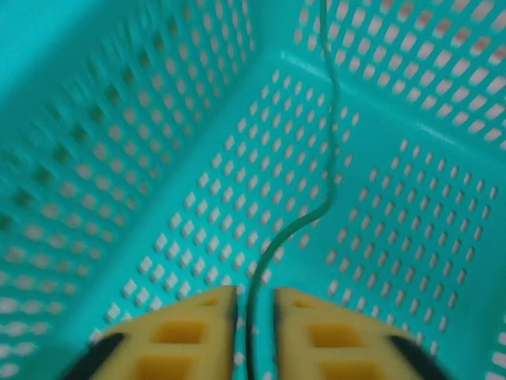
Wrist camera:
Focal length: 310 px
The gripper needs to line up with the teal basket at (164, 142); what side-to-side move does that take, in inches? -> left: 2.0 in
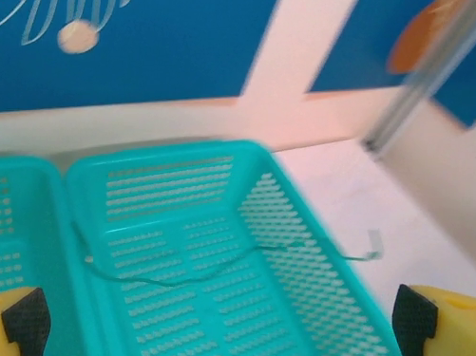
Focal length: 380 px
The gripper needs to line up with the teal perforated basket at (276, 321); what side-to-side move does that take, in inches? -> right: 2.8 in
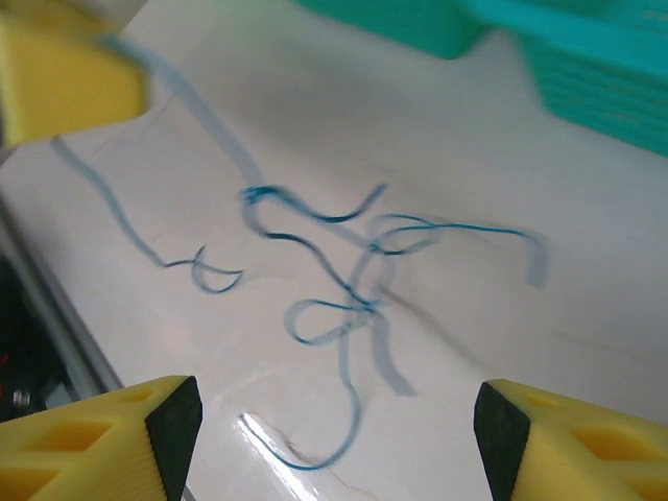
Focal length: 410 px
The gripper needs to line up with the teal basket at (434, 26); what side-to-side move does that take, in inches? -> right: 2.6 in
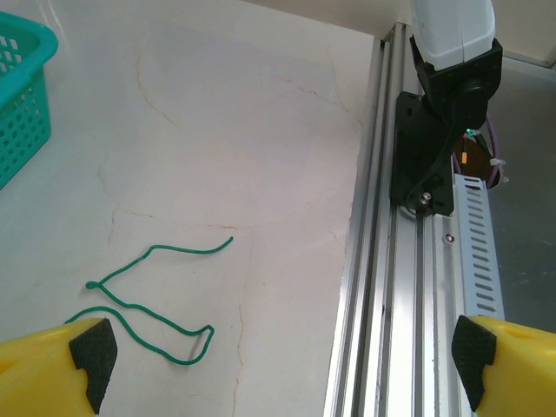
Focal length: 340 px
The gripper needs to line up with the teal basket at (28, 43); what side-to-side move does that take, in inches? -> left: 8.9 in
